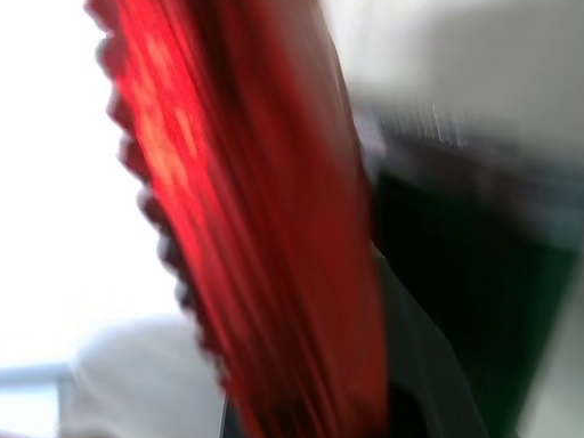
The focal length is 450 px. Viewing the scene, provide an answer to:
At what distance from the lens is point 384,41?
0.312 m

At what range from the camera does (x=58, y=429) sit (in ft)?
2.096

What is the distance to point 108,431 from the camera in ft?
1.948

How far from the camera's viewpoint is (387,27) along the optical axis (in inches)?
12.21

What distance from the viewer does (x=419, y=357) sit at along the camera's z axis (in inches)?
2.63
